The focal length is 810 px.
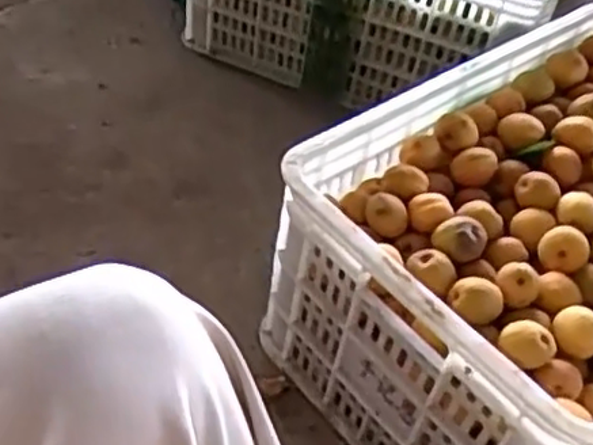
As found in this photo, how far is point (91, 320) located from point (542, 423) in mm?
401

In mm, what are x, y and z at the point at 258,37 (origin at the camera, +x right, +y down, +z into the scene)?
(-57, -274, 1179)

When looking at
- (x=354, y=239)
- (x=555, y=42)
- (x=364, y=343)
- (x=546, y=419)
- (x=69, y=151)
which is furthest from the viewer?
(x=69, y=151)

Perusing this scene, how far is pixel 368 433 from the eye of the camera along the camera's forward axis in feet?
2.747

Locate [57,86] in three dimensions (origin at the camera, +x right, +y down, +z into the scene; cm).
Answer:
(-35.0, -20.0, 114.8)

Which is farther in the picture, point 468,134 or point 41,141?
point 41,141

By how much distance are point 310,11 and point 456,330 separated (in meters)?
0.618

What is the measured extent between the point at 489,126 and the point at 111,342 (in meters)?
0.629

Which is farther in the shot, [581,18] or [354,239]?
[581,18]

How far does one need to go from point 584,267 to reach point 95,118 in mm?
679

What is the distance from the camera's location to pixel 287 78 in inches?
48.11

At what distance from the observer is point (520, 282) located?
2.383 feet

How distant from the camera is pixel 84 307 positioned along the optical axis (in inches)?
13.49

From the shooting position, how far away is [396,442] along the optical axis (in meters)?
0.799

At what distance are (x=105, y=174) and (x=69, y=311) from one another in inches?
29.54

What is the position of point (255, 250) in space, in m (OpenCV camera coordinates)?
(-0.054, 0.035, 1.046)

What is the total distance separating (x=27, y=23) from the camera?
1239mm

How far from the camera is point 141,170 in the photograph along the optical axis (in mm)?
1076

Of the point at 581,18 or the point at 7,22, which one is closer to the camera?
the point at 581,18

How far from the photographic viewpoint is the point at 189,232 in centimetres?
105.7

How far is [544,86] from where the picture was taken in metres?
0.927

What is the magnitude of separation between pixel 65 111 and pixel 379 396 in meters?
0.614

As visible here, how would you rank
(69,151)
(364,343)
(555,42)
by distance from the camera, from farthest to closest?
(69,151)
(555,42)
(364,343)
